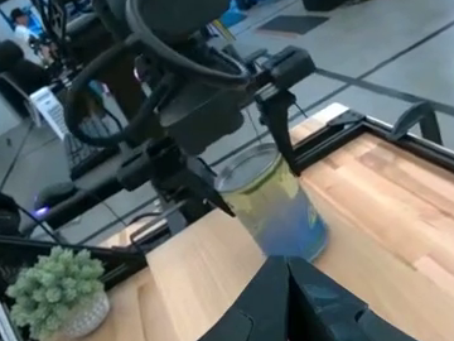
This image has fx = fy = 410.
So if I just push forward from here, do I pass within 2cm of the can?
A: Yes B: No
B: No
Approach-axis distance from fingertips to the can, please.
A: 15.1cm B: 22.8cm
B: 22.8cm
